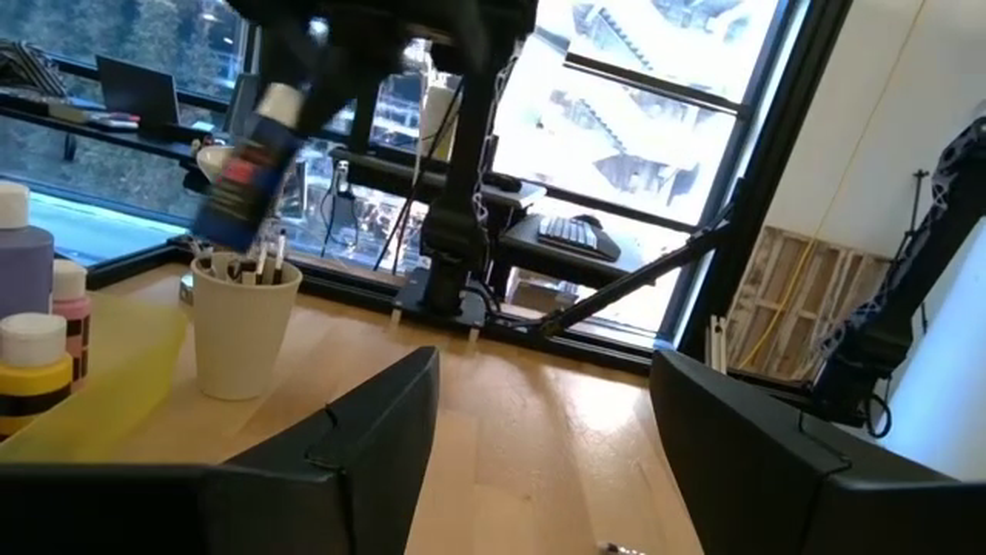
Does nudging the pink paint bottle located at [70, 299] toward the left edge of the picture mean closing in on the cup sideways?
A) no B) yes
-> A) no
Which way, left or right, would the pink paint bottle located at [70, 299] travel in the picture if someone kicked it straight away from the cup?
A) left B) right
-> A) left
